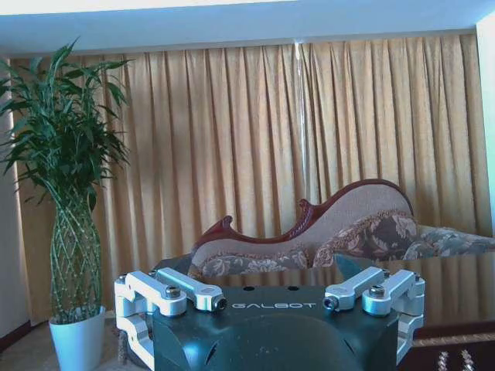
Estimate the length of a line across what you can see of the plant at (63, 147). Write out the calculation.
True span ≈ 172.6 cm
Opposite edges: (63, 46), (63, 323)
Span in pixels = 323 − 46 = 277 px
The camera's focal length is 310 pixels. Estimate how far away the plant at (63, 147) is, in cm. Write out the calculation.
Depth = focal length × true span ÷ span in pixels = 310 × 172.6 ÷ 277 = 193.2 cm
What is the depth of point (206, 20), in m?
2.12
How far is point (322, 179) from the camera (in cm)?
278.0
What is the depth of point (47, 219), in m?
2.64
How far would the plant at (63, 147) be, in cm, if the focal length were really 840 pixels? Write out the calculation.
Depth = focal length × true span ÷ span in pixels = 840 × 172.6 ÷ 277 = 523.4 cm
